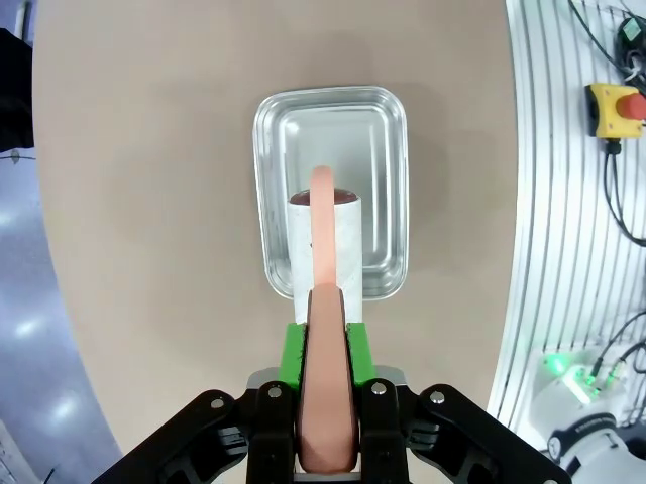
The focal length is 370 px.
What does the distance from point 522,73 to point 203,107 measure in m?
0.424

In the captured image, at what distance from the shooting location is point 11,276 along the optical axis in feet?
4.941

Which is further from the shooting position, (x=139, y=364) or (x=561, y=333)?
(x=561, y=333)

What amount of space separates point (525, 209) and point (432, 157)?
0.233 m

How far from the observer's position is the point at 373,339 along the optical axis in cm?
39.6

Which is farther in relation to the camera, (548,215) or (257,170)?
(548,215)

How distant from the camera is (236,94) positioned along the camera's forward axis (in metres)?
0.341

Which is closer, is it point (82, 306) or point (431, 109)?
point (431, 109)

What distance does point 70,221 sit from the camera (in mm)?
406

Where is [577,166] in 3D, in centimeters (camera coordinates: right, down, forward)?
(38.1, -12.0, 44.4)

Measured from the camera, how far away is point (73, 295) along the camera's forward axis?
0.439 metres

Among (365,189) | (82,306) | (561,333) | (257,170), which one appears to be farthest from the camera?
(561,333)

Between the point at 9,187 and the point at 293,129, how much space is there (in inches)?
70.52

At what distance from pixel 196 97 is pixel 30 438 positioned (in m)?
3.370

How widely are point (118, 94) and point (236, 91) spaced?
0.151 meters

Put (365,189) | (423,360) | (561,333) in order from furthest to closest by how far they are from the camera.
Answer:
(561,333)
(423,360)
(365,189)

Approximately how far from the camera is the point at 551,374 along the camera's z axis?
52.5 cm

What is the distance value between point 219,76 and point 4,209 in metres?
1.796

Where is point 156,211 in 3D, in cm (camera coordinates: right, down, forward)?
(-18.6, -4.1, 38.6)

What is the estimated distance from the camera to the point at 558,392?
0.504 meters

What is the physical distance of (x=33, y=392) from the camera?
72.71 inches

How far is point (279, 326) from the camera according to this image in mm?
406

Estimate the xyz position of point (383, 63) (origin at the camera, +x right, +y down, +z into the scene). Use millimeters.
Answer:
(58, -176, 317)
